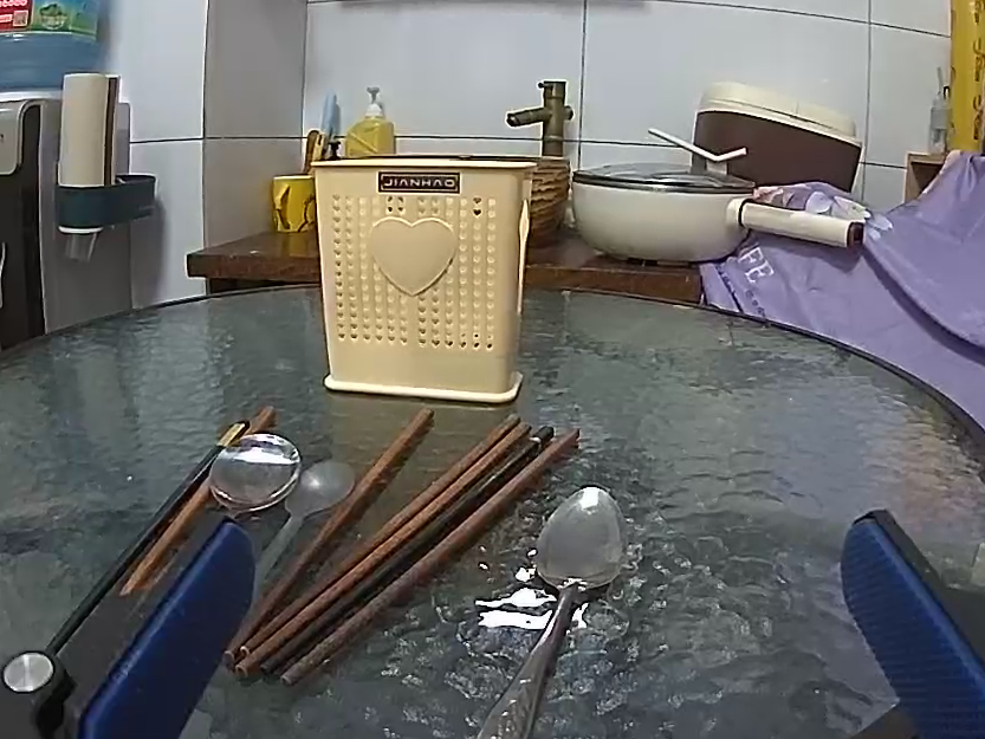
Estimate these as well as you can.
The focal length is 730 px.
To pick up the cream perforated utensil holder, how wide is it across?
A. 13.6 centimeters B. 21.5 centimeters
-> A.
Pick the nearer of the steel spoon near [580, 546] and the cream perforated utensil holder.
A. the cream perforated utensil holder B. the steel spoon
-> B.
